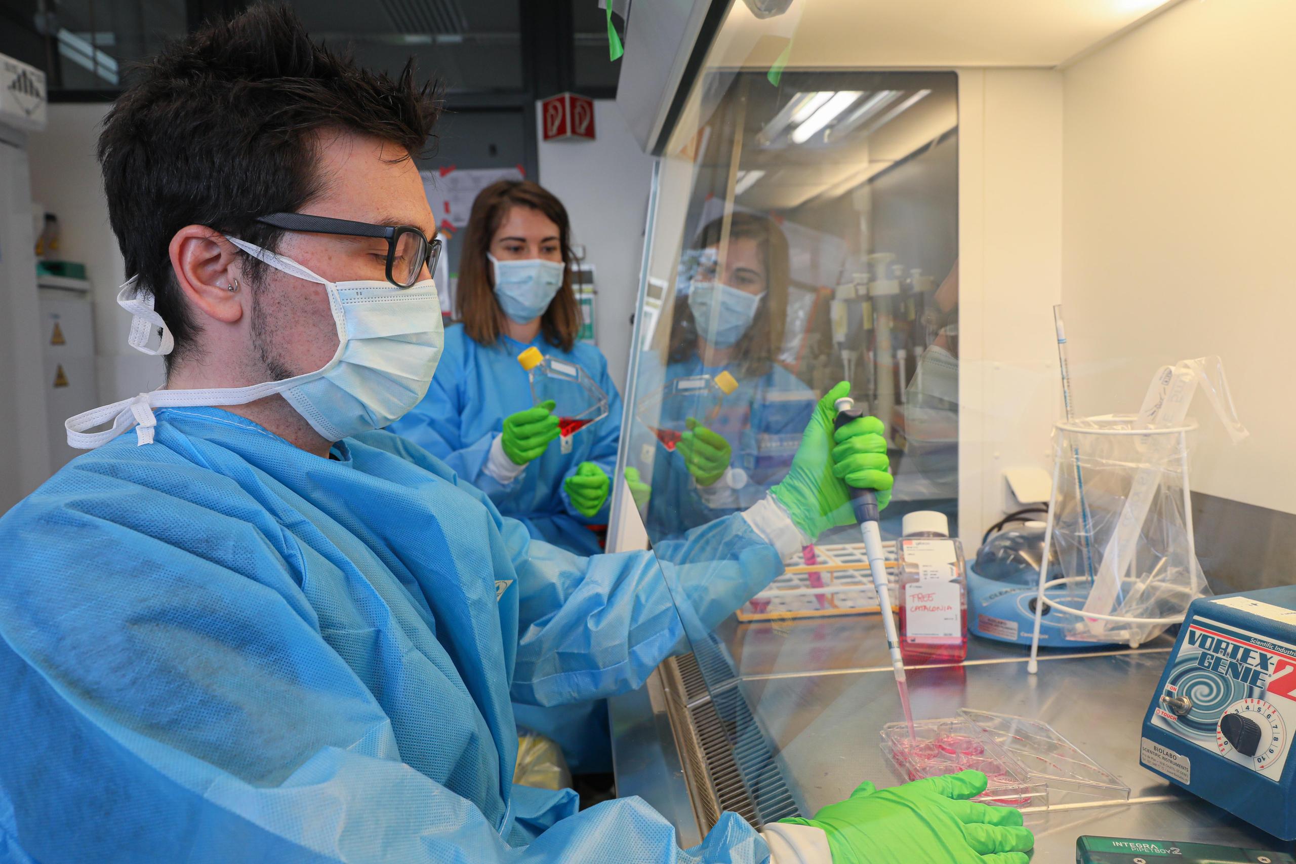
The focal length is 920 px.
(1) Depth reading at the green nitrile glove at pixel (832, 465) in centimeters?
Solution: 67.2 cm.
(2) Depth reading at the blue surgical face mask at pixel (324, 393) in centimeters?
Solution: 60.7 cm.
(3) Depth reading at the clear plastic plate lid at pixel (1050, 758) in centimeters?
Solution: 52.8 cm.
